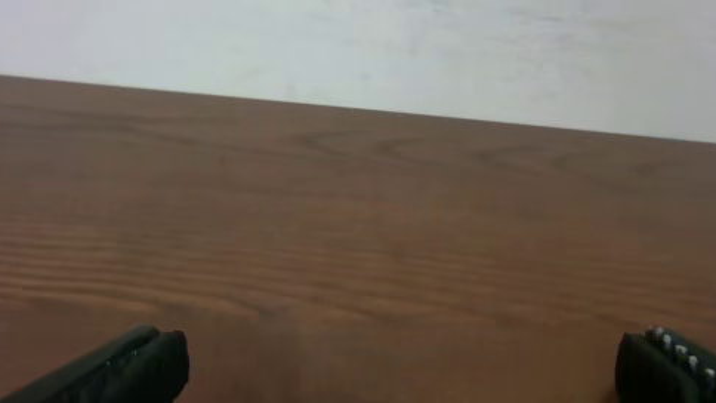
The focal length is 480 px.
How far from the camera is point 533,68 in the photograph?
0.580 meters

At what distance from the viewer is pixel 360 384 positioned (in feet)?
0.927

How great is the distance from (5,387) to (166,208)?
0.169 m

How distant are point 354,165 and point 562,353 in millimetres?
268

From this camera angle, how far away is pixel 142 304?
1.055ft

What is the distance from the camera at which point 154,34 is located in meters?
0.565

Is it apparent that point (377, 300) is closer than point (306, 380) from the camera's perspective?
No

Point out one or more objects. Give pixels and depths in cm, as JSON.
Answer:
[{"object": "white wall", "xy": [401, 6], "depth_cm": 54.1}]

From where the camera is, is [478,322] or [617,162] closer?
[478,322]

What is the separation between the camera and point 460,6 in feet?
1.770

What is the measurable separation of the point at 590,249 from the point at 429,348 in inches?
7.68

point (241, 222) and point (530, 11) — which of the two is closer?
point (241, 222)

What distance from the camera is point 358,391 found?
279 millimetres

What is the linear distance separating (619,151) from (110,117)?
599 mm

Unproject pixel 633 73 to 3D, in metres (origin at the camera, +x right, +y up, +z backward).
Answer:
(0.357, 0.165, -0.583)

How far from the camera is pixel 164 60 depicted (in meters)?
0.581

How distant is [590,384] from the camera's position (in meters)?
0.291

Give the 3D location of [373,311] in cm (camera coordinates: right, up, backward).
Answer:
(1.2, -7.5, -33.0)
